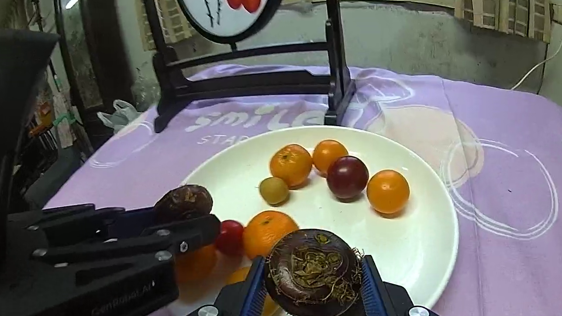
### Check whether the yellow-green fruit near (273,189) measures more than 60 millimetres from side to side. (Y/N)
N

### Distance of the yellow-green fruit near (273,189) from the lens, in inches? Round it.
10 inches

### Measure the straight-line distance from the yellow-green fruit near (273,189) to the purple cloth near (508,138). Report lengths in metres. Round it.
0.31 metres

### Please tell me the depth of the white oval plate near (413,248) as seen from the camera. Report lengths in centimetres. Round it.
20 centimetres

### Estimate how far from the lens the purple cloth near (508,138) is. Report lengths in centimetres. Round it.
28 centimetres

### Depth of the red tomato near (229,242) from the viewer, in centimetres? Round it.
20 centimetres

